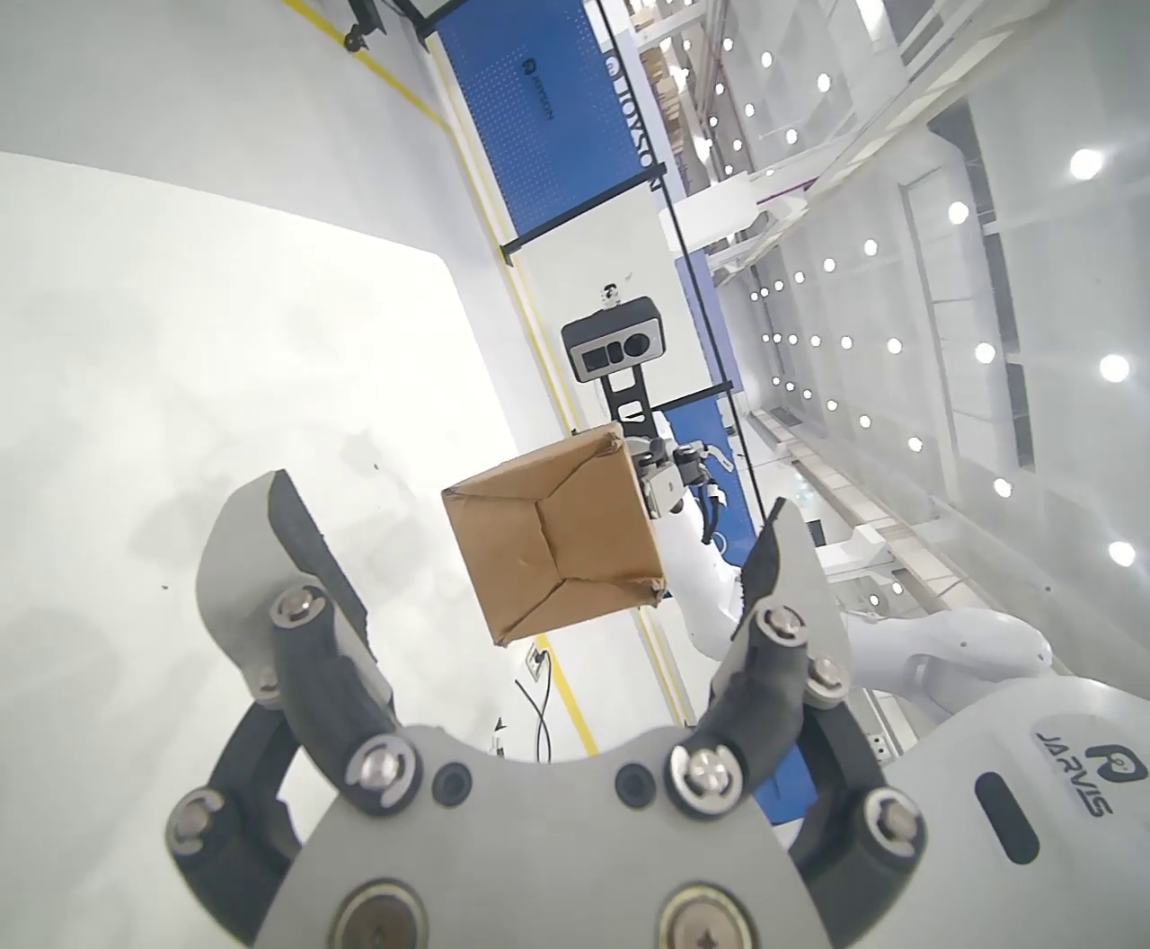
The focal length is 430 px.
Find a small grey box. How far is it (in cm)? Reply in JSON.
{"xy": [608, 341], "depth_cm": 28.9}
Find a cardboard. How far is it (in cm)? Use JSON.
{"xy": [552, 532], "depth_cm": 19.7}
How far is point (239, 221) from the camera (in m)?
0.347
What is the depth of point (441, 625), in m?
0.467
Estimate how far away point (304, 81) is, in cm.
143.8
